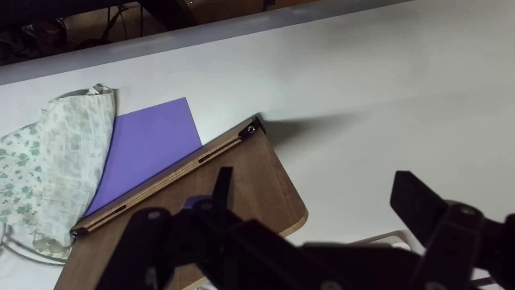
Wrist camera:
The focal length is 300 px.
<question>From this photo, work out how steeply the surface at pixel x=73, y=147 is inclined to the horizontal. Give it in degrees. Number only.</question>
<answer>18</answer>
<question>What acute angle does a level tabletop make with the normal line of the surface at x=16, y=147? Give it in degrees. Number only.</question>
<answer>84</answer>
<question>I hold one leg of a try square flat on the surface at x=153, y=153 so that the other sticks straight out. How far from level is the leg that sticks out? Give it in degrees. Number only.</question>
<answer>88</answer>
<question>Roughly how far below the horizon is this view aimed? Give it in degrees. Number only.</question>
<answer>82</answer>
